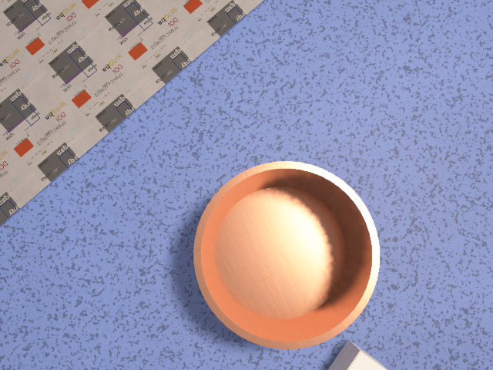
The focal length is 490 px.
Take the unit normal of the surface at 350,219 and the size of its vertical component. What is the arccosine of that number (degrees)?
87
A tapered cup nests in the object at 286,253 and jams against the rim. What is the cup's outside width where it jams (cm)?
10.5
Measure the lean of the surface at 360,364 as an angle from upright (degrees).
90
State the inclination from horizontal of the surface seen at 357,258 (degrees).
87
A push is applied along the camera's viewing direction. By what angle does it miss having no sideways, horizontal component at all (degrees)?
7
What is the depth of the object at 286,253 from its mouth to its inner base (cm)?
6.6
